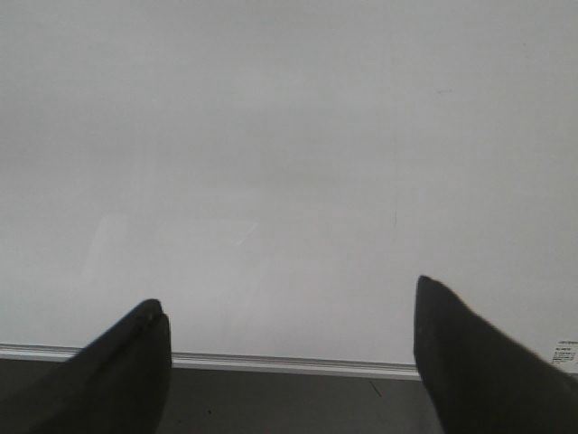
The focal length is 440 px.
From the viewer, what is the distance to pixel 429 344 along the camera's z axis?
0.351ft

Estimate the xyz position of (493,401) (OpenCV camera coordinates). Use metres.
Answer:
(0.036, 0.034, 0.078)

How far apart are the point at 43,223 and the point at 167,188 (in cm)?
10.8

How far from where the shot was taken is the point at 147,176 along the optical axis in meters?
0.334

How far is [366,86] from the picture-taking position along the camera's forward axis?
0.297 meters

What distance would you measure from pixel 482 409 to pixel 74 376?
0.241ft

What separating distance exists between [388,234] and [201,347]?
200 mm

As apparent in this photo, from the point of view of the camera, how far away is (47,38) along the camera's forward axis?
29.3cm

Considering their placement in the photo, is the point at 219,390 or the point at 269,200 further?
the point at 219,390

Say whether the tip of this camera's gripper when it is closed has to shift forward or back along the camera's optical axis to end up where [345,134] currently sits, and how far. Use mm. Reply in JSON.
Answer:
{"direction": "forward", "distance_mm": 196}

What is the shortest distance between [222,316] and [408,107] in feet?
0.760

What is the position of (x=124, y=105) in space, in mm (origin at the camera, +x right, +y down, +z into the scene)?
(-112, -70, 310)

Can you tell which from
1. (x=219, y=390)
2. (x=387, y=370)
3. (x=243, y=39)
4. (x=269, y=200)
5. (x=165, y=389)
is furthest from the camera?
(x=219, y=390)

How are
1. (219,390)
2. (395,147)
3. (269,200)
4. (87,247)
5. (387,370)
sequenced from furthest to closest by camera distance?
1. (219,390)
2. (387,370)
3. (87,247)
4. (269,200)
5. (395,147)

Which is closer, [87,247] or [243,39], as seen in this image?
[243,39]

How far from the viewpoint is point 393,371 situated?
0.405 metres

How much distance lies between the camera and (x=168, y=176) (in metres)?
0.333

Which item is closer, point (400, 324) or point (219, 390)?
point (400, 324)

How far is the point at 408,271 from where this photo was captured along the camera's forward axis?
361 mm

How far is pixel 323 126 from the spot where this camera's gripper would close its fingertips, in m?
0.214

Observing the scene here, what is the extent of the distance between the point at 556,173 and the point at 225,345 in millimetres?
302

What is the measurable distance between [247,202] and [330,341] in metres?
0.153

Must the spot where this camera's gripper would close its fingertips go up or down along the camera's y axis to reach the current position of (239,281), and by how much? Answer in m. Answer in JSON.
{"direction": "down", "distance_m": 0.031}

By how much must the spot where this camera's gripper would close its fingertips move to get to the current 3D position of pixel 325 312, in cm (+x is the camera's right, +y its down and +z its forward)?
(3.1, 5.9, 26.7)

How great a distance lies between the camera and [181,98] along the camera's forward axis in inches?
12.06

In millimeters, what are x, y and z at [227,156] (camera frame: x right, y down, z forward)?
(-43, -36, 324)

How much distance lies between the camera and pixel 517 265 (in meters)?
0.353
